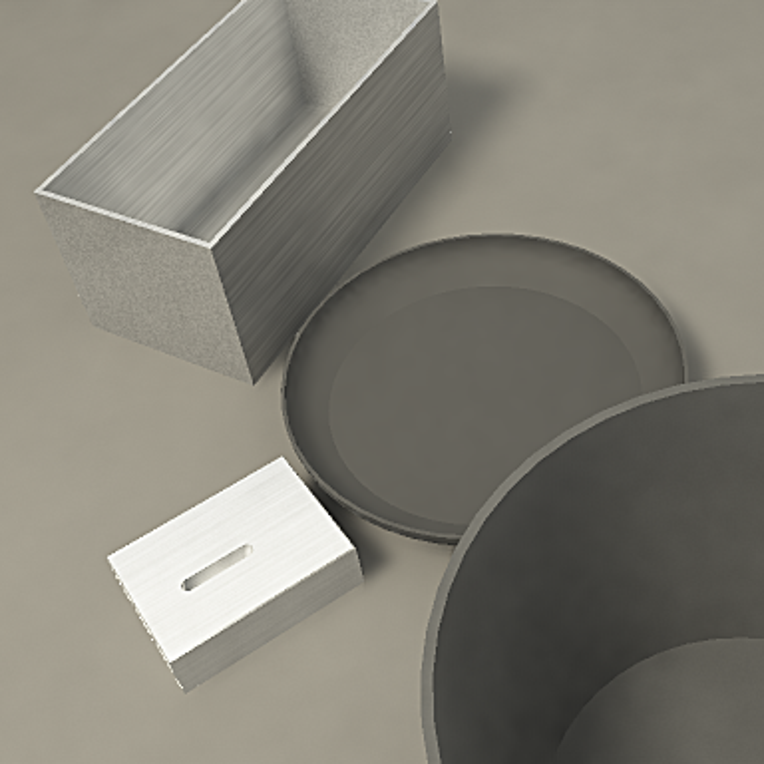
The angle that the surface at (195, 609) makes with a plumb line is 90°.
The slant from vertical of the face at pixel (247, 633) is 0°.
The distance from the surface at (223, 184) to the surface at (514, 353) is 17.3 centimetres.
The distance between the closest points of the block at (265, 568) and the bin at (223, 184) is 5.5 centimetres.
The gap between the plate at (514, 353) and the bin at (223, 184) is 1.3 centimetres.
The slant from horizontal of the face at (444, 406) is 0°.
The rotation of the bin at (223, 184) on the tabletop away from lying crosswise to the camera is 60°.
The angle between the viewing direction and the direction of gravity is 42°.
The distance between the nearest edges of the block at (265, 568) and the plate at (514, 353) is 0.4 centimetres.
